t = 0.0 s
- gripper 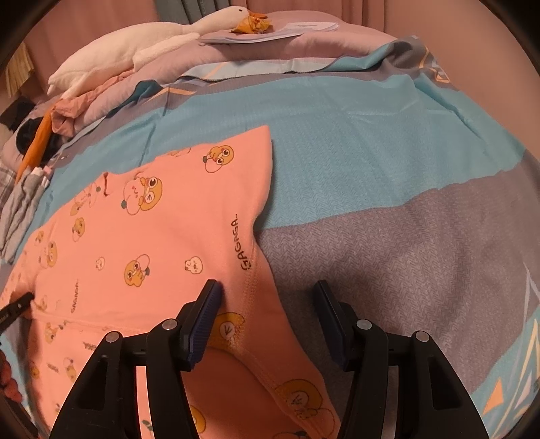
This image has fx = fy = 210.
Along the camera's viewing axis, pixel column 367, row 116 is 189 millimetres out.
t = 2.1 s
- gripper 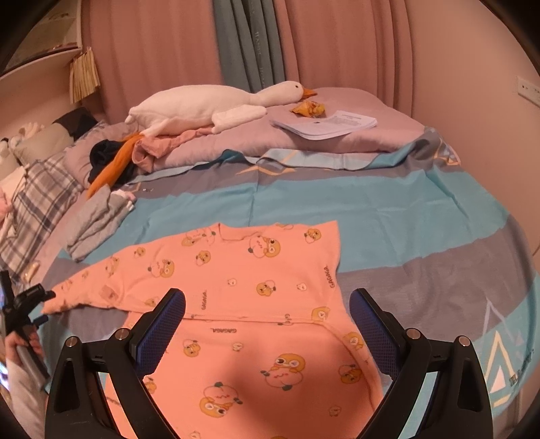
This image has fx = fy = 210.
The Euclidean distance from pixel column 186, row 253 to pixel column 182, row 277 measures 51 millimetres.
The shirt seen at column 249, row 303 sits 255 millimetres from the camera.
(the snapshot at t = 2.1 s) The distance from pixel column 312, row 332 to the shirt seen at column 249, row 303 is 87 millimetres.
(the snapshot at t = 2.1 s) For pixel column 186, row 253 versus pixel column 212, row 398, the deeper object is pixel column 186, row 253.
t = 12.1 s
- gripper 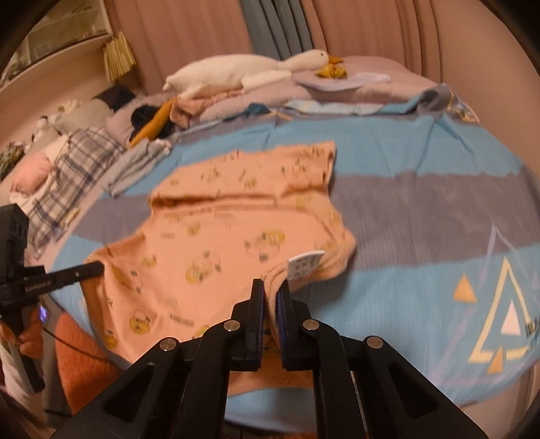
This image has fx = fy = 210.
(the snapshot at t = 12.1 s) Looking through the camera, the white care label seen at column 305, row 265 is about 119 millimetres away.
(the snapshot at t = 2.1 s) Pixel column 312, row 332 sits 217 millimetres from the camera.
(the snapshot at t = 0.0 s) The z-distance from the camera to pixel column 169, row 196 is 148 millimetres.
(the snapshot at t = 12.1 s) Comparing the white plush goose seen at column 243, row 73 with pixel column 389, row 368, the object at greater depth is the white plush goose seen at column 243, row 73.
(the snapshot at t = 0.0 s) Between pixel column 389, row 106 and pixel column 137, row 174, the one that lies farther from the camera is pixel column 389, row 106.
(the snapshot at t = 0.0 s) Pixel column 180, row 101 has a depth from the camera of 260 millimetres.
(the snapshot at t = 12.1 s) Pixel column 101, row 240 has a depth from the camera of 366 millimetres.
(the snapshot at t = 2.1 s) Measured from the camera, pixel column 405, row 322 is 199 millimetres away.
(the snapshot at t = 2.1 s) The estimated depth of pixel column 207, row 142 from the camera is 600 millimetres.
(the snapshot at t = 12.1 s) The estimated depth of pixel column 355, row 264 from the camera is 198 millimetres.
